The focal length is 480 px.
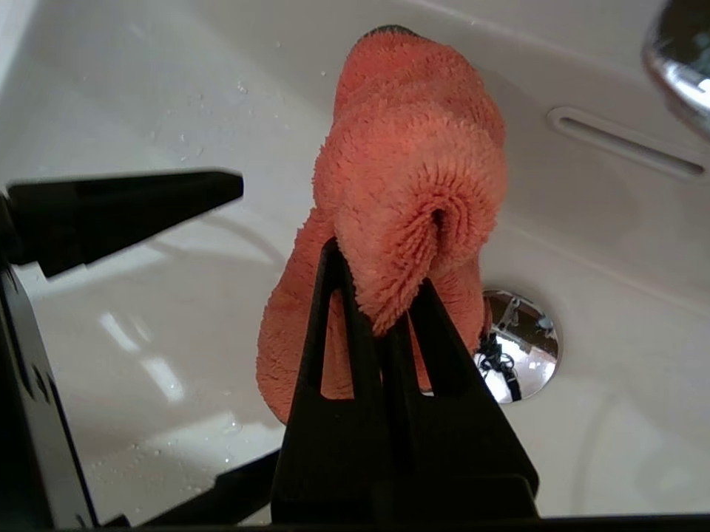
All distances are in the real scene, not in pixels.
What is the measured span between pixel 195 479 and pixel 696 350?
29.6 centimetres

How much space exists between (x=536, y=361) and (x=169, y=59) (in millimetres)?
272

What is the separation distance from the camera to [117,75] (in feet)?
0.887

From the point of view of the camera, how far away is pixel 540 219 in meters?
0.260

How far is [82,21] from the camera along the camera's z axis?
24.7 cm

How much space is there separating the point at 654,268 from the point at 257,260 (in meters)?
0.221

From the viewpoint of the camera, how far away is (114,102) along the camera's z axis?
276mm

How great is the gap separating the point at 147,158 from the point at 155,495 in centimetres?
21.2

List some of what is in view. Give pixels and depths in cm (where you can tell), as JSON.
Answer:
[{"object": "chrome drain plug", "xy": [521, 347], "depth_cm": 27.0}, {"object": "orange-red towel", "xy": [413, 170]}, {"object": "sink basin", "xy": [634, 414], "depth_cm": 25.4}]

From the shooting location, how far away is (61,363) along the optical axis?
30.5 centimetres

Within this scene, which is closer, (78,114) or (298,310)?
(298,310)

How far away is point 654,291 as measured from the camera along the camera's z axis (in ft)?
0.825

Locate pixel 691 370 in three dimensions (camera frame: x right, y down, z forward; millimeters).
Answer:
(171, 53, 248)

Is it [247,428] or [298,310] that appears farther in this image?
[247,428]

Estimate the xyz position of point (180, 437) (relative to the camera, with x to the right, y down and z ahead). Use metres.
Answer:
(-0.114, 0.113, 0.305)

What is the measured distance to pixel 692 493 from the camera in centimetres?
24.4

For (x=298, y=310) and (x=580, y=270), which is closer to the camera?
(x=298, y=310)

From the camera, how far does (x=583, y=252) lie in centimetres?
25.9
